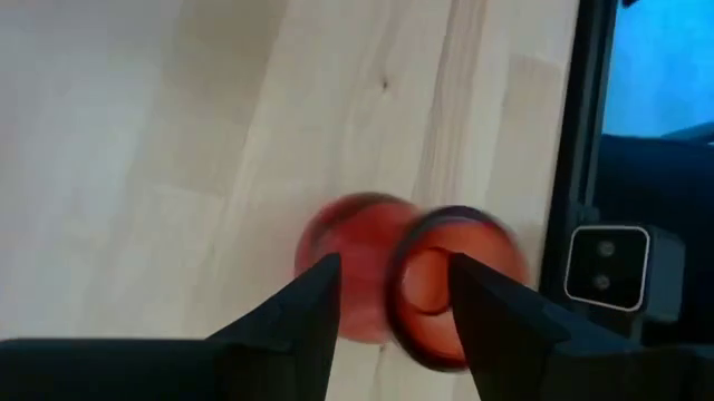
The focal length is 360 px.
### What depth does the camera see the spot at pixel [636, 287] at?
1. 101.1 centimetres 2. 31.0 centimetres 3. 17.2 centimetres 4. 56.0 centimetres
3.

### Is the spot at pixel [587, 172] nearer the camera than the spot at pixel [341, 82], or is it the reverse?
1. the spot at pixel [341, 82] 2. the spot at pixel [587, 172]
1.

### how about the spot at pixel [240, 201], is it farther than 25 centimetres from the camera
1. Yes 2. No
2.

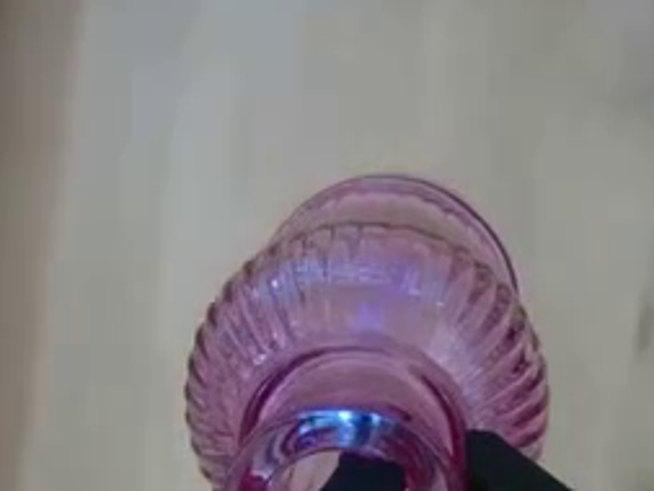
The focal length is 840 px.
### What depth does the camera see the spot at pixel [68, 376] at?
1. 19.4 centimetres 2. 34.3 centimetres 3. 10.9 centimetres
2.

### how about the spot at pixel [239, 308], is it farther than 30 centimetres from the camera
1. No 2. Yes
1.

